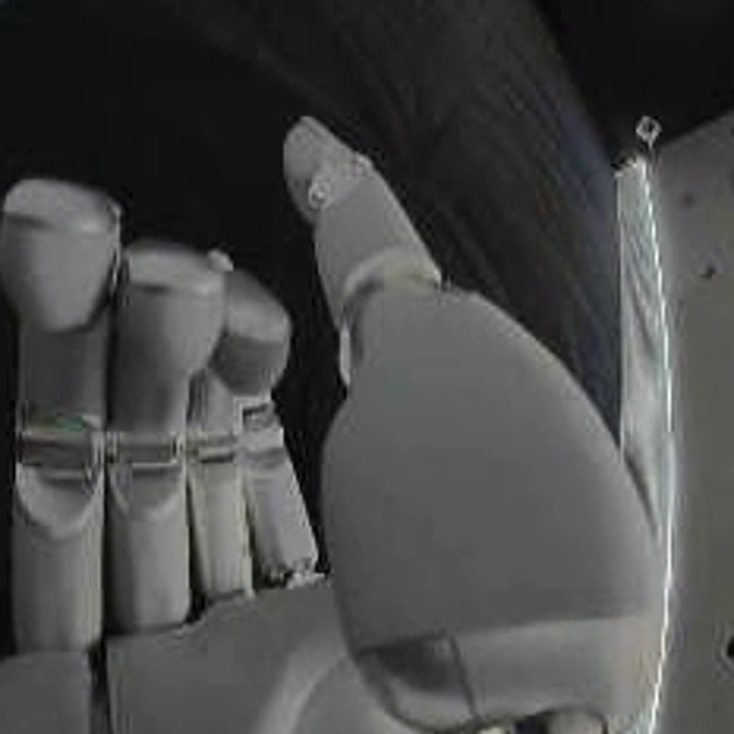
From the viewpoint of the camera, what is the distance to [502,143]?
1395 mm

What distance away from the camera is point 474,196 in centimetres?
121.2

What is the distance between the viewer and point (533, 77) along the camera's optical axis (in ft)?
5.681

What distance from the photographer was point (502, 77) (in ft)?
4.956

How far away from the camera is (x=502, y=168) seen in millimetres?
1361

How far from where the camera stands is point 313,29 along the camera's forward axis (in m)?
0.906

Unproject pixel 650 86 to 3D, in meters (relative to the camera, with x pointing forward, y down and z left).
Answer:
(1.993, -1.273, -1.698)

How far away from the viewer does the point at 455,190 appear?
45.58 inches

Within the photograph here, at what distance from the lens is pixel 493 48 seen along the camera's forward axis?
4.951ft

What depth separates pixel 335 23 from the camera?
0.962 meters
